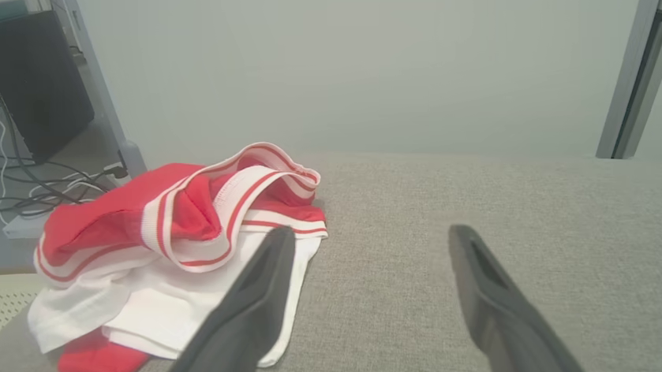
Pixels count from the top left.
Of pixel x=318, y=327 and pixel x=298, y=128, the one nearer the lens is pixel x=318, y=327.
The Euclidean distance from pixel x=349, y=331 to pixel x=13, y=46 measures 1537 mm.
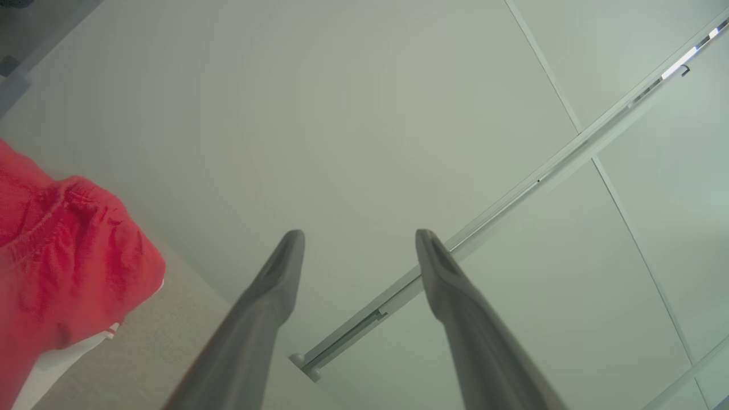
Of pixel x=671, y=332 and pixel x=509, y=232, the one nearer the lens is pixel x=509, y=232.
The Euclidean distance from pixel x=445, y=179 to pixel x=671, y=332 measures 956 mm.
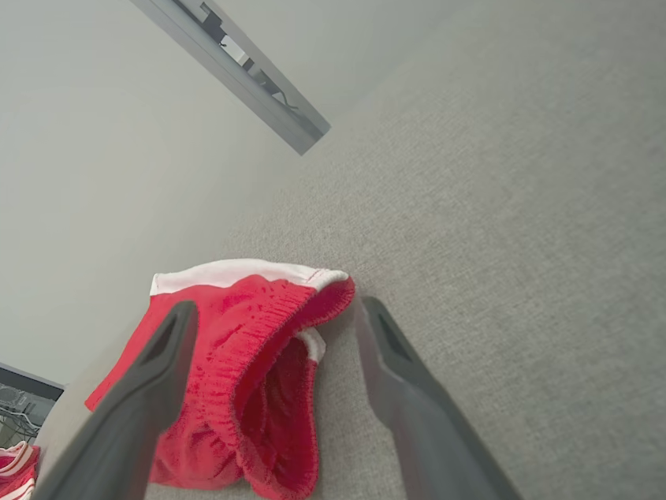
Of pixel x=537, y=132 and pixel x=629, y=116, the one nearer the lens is pixel x=629, y=116.
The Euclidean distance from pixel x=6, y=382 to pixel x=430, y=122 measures 1838 mm.
